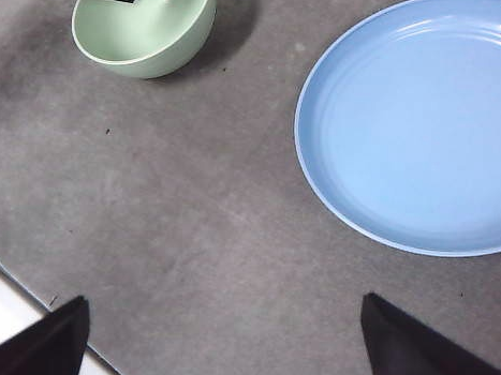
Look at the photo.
Using clock directions with 12 straight ahead, is the plate at (427, 115) nearer 3 o'clock or 9 o'clock for someone behind the camera facing the same way? -> 3 o'clock
To slide the plate at (427, 115) to the horizontal centre of the photo, which way should it move, right or left? -> left
